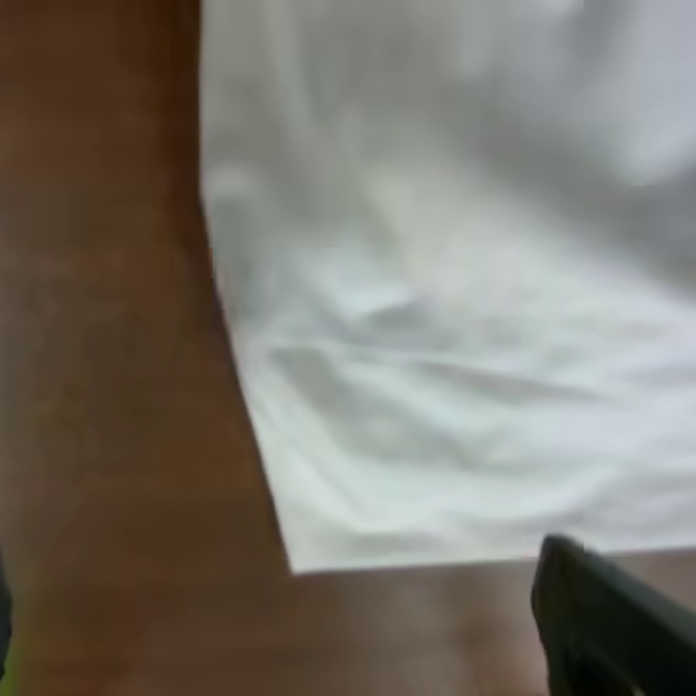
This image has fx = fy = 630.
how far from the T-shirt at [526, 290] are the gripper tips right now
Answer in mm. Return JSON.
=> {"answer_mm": 88}
